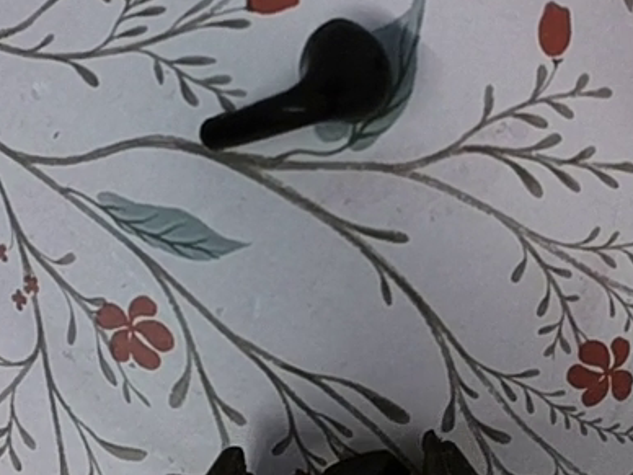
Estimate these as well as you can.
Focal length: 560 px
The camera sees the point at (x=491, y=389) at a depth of 9.5 cm.
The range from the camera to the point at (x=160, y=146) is 9.6 cm.
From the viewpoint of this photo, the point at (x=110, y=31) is 9.4 cm away.
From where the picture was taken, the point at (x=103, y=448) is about 10.7 cm away.
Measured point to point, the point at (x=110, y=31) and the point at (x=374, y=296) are 6.8 cm apart.
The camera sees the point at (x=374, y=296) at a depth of 9.5 cm.
